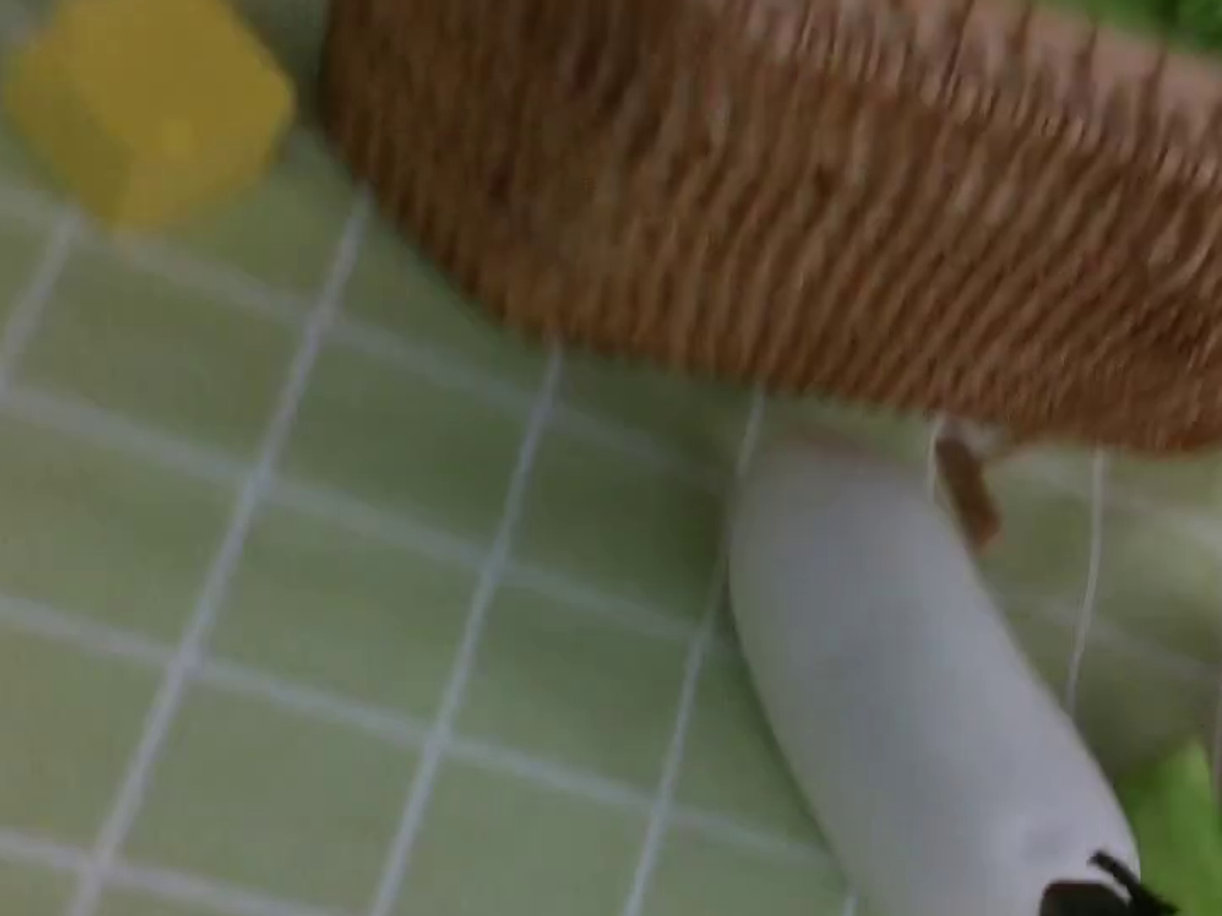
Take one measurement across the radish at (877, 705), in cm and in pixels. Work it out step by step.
True size ~ 5.2 cm
Opposite edges: (780, 752), (1013, 641)
Size in the image = sqrt((1013 - 780)**2 + (752 - 641)**2) = 258 px
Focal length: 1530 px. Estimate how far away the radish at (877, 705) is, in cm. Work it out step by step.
Distance from the camera = focal length * true size / size in the image = 1530 * 5.2 / 258 = 30.8 cm
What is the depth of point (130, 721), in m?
0.263
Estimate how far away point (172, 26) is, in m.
0.267
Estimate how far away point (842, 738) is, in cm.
29.9
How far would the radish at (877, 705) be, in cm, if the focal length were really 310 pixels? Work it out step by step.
Distance from the camera = focal length * true size / size in the image = 310 * 5.2 / 258 = 6.2 cm
